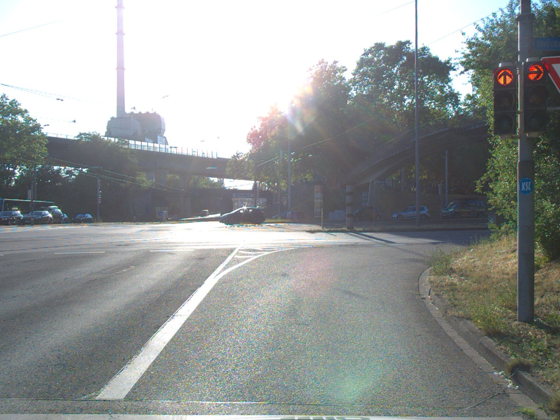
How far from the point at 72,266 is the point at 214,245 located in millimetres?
7786

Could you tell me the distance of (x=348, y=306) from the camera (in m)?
8.78

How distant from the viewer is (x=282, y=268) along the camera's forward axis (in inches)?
543

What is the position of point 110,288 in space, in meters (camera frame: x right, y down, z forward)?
(-3.13, 1.38, 10.58)

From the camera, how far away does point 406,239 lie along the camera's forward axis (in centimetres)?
2560

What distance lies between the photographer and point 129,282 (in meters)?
11.3

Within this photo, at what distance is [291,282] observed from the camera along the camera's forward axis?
445 inches

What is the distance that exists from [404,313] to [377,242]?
15.5 meters

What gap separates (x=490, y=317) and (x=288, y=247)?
46.3 feet

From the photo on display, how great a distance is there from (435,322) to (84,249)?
15.4 metres

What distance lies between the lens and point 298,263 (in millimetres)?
15104

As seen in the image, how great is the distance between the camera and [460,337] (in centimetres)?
682

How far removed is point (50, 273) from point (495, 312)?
32.6 feet

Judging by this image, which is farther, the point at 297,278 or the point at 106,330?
the point at 297,278

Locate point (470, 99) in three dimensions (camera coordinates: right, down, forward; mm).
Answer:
(26469, -14572, 77836)

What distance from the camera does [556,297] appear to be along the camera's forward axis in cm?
795

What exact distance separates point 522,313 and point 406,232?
79.3 ft

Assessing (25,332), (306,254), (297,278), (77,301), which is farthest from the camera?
(306,254)

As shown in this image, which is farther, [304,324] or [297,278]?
[297,278]

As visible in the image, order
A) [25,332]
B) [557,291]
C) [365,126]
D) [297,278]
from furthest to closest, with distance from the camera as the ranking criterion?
1. [365,126]
2. [297,278]
3. [557,291]
4. [25,332]

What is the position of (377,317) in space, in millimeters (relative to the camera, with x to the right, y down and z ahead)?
(1366, 1438, 7905)

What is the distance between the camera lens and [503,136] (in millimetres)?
6946
